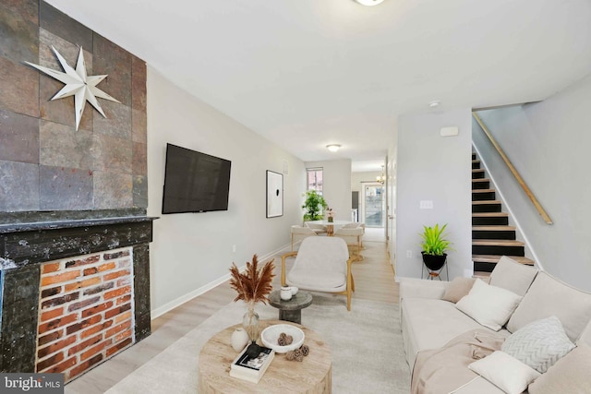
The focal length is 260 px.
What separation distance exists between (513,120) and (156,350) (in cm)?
563

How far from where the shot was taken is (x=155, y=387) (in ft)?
5.80

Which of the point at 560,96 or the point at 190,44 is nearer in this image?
the point at 190,44

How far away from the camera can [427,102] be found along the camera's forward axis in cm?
351

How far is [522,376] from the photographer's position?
1.16 metres

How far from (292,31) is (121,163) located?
1.88m

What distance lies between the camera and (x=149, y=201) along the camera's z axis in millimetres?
2713

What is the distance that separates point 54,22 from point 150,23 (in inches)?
25.4

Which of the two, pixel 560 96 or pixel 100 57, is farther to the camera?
pixel 560 96

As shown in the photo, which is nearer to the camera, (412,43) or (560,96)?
(412,43)

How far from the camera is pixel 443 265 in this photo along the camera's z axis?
142 inches

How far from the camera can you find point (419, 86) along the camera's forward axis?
9.90 feet

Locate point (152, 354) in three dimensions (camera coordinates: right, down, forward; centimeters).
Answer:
(-118, 131, 215)

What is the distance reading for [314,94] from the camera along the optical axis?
3.26 meters

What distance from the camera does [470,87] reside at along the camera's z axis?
3.05 metres

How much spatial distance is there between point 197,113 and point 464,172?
3.84m

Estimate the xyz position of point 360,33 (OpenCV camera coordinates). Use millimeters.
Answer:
(527, -1323, 2092)

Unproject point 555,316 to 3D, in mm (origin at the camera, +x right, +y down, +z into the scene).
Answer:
(1405, 649, 1396)

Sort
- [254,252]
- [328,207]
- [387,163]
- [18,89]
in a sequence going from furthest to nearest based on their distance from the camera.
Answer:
[328,207], [387,163], [254,252], [18,89]

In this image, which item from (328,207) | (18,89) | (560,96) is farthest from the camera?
(328,207)

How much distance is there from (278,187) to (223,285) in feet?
9.37

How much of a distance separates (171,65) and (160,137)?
752 mm

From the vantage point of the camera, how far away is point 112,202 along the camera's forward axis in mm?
2246
